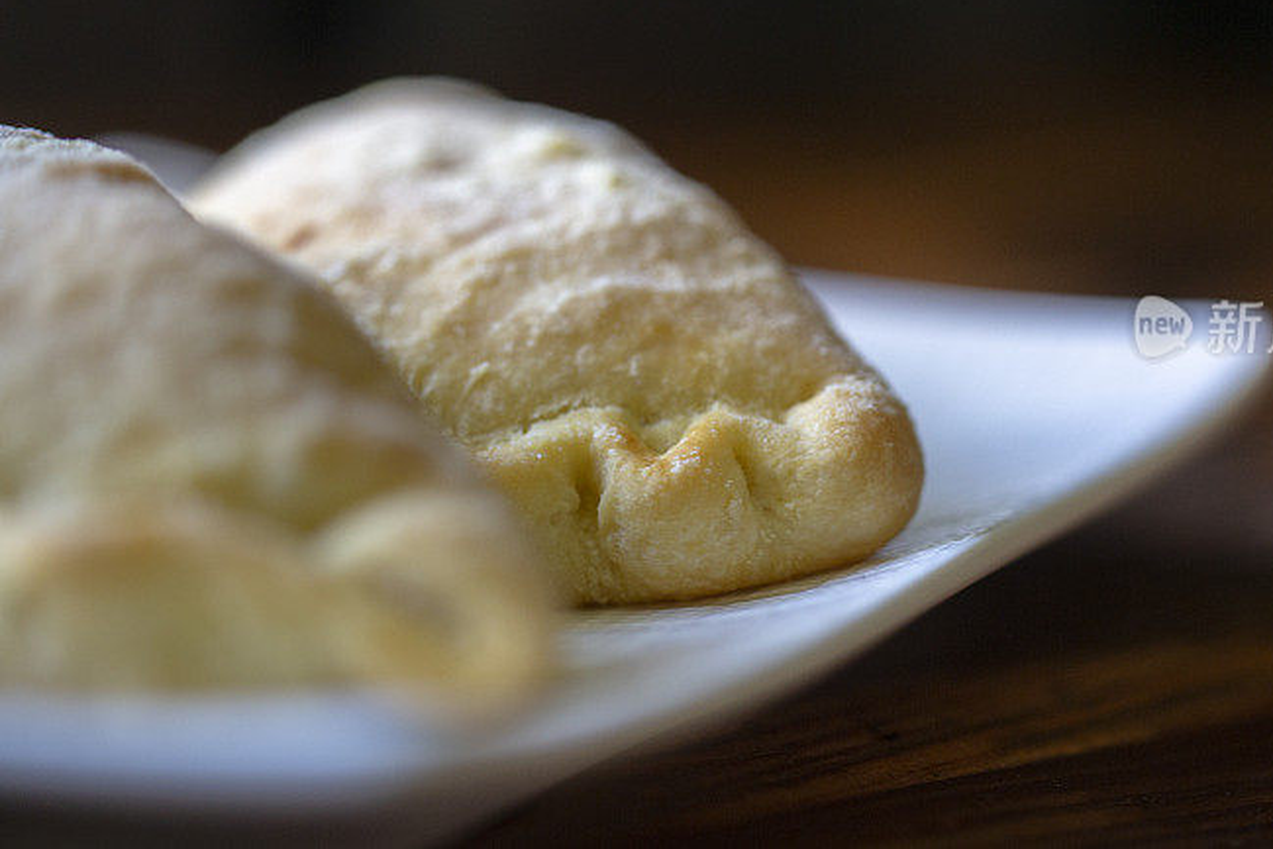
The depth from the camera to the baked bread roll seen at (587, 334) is 29 centimeters.
